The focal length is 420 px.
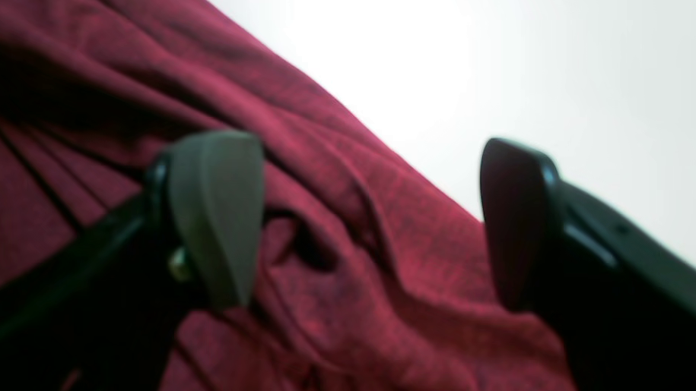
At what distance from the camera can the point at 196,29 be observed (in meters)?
0.192

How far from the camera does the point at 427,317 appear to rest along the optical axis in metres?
0.171

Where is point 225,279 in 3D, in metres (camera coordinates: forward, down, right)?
(0.085, 0.017, -0.024)

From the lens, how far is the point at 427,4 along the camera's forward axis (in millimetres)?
206

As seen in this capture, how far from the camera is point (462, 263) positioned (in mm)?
176

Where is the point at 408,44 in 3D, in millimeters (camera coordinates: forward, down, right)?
(201, -73, 29)

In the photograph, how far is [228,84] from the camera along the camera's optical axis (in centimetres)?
18.5

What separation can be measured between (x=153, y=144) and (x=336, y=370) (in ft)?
0.366

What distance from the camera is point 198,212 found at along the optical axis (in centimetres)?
7.6

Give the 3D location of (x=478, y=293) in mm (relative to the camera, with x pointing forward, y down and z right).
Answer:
(173, 41, 55)

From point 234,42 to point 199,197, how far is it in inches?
5.40

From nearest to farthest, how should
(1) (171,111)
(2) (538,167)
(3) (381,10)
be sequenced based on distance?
(2) (538,167)
(1) (171,111)
(3) (381,10)

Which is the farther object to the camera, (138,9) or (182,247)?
(138,9)

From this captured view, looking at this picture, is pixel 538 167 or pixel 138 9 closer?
pixel 538 167

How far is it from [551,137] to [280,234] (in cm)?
13.3

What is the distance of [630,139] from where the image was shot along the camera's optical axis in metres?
0.192

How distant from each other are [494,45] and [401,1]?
5.1 centimetres

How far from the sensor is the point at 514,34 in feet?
0.667

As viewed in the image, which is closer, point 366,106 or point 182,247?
point 182,247

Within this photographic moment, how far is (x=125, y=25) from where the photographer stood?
18.7 cm

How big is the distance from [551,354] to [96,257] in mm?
168

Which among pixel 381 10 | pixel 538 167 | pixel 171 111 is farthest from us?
pixel 381 10

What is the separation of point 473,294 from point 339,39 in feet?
0.438
